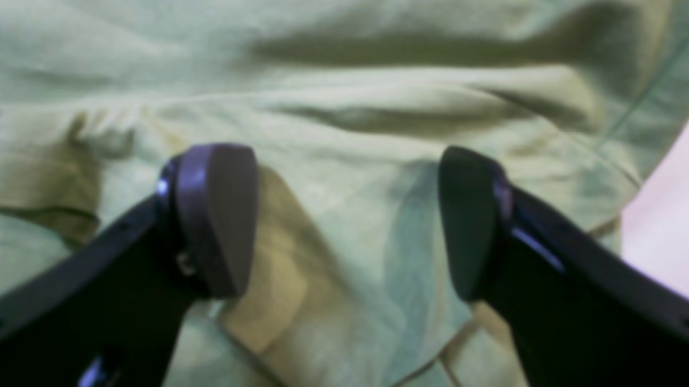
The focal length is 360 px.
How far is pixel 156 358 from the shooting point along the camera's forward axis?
74 millimetres

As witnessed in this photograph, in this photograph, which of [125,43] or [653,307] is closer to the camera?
[653,307]

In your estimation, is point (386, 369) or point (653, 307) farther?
point (386, 369)

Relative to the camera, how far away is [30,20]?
0.115 meters

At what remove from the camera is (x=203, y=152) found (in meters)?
0.079

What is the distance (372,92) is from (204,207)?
0.063 meters

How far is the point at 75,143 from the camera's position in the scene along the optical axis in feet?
0.363

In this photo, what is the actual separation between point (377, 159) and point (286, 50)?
0.145ft

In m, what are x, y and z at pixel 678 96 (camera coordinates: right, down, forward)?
(0.099, -0.029, 0.106)

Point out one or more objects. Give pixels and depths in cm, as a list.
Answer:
- shirt [347, 79]: 11.6 cm

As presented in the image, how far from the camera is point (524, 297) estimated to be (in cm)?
7.3

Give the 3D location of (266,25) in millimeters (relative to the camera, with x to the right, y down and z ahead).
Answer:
(-24, -51, 112)

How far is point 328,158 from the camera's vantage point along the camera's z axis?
113 millimetres

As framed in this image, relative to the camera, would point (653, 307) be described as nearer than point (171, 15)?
Yes

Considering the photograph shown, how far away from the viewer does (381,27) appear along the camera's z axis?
0.111 metres

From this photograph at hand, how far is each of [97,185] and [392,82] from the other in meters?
0.097

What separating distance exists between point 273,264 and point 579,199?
0.310ft

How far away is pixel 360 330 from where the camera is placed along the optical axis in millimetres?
108
